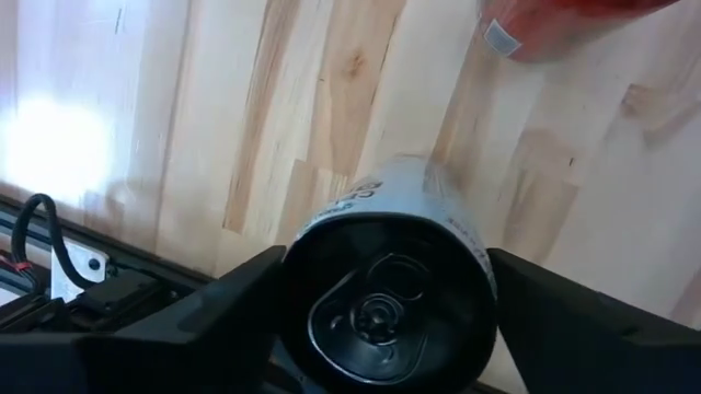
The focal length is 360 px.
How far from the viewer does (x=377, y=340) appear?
3.50 inches

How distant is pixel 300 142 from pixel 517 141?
0.139m

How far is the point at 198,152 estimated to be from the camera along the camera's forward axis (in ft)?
0.852

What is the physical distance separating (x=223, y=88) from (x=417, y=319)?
0.717 ft

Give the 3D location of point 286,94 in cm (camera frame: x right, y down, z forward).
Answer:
(-4.5, -7.1, 23.7)

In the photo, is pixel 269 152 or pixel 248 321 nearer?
pixel 248 321

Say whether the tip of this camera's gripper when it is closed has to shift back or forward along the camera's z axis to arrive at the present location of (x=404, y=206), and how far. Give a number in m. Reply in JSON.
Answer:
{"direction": "back", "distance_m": 0.023}

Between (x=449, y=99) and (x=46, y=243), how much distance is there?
0.327m

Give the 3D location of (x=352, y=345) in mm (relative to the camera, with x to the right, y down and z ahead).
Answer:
(0, 37, 90)

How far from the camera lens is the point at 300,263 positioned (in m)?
0.089

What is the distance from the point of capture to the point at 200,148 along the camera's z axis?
0.849 ft

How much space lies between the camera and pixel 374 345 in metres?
0.089

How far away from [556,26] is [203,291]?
0.484 ft

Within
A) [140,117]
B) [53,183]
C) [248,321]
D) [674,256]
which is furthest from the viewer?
[53,183]

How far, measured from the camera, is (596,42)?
7.68 inches

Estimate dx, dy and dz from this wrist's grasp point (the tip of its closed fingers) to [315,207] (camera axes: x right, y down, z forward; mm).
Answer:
(-37, -14, 141)

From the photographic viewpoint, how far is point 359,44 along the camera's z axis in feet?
0.726

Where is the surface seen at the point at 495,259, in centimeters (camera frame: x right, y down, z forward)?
(3.9, 1.6, 9.7)

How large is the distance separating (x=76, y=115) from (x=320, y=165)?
201mm

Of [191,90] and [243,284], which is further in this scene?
[191,90]

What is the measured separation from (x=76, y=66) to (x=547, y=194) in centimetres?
34.6

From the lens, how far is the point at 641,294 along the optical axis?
0.723 feet

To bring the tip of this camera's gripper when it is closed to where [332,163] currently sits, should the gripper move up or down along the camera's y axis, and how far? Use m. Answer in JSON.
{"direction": "up", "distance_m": 0.044}

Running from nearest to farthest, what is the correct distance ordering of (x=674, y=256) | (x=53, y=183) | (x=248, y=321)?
(x=248, y=321) → (x=674, y=256) → (x=53, y=183)

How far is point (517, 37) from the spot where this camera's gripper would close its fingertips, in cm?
12.7

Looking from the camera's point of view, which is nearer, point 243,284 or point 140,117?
point 243,284

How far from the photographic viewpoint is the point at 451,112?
219 mm
